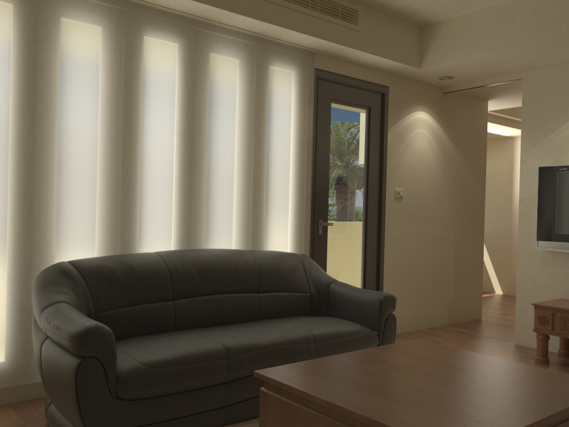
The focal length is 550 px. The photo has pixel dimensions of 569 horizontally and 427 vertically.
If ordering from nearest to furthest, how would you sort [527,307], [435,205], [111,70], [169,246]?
[111,70] → [169,246] → [527,307] → [435,205]

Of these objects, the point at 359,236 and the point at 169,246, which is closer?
the point at 169,246

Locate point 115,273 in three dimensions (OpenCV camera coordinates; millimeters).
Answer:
(-1013, 362, 3271)

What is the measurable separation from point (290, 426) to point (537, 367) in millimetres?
1256

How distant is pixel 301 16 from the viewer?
4297 millimetres

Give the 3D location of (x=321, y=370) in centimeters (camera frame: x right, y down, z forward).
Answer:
(17, 71, 248)

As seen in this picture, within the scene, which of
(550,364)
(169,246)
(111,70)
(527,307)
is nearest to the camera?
(111,70)

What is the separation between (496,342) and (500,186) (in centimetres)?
419

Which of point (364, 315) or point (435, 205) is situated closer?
point (364, 315)

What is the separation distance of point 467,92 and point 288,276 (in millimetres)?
3443

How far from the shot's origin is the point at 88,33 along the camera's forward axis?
11.5 ft

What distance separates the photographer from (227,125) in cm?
420

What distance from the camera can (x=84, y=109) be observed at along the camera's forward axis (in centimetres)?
350

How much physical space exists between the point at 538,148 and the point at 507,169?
3.84m

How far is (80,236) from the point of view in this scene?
11.5 feet

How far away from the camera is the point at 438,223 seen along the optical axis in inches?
237

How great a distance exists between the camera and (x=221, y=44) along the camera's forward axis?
416 centimetres

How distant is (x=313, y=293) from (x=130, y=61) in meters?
2.13

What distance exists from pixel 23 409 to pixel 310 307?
2.05 metres

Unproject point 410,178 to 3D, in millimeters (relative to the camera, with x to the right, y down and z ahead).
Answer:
(1295, -360, 5683)

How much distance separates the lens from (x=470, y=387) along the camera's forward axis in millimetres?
2319

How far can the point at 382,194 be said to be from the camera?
17.7 feet

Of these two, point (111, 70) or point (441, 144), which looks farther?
point (441, 144)
